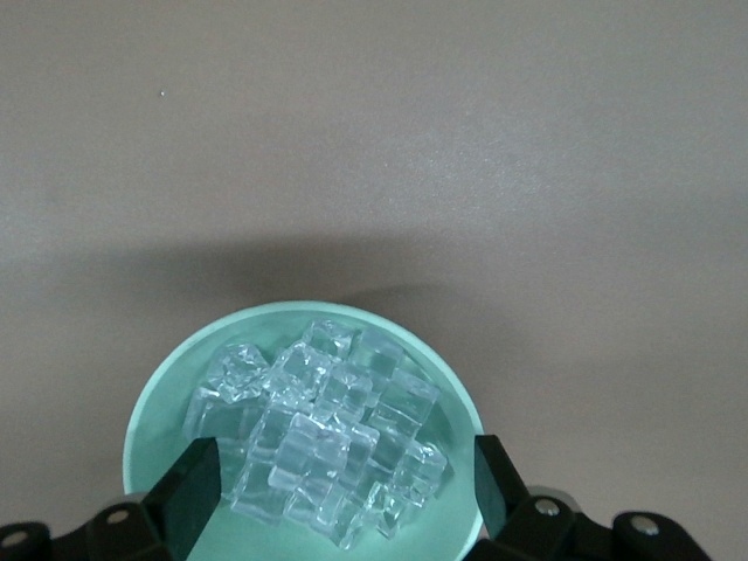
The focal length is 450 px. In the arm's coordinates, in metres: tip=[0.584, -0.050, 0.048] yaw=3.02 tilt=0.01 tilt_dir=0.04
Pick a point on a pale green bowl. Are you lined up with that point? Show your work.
Pale green bowl: pixel (442, 532)
Where the gripper would land: (350, 416)
Gap right in the picture ≈ 0.036 m
Gap up in the picture ≈ -0.043 m
Picture right, in the arm's axes = (cos(yaw), sin(yaw)) = (cos(3.02), sin(3.02)) = (-0.993, 0.121)
Picture up, in the arm's axes = (-sin(yaw), cos(yaw)) = (-0.121, -0.993)
Move = gap right × picture right + gap up × picture up = 0.036 × (-0.993, 0.121) + (-0.043) × (-0.121, -0.993) = (-0.031, 0.047) m
Target = tip + move = (0.584, -0.050) + (-0.031, 0.047) = (0.553, -0.003) m
Length of the move = √((-0.031)² + 0.047²) = 0.056 m
Lined up (within 0.02 m)? 0.056 ≥ 0.02, so no
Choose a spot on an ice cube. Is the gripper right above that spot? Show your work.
Ice cube: pixel (237, 368)
Where the gripper would land: (350, 416)
Gap right in the picture ≈ -0.045 m
Gap up in the picture ≈ 0.023 m
Picture right, in the arm's axes = (cos(yaw), sin(yaw)) = (cos(3.02), sin(3.02)) = (-0.993, 0.121)
Picture up, in the arm's axes = (-sin(yaw), cos(yaw)) = (-0.121, -0.993)
Move = gap right × picture right + gap up × picture up = -0.045 × (-0.993, 0.121) + 0.023 × (-0.121, -0.993) = (0.042, -0.028) m
Target = tip + move = (0.584, -0.050) + (0.042, -0.028) = (0.626, -0.078) m
Length of the move = √(0.042² + (-0.028)²) = 0.050 m
Lined up (within 0.02 m)? 0.050 ≥ 0.02, so no
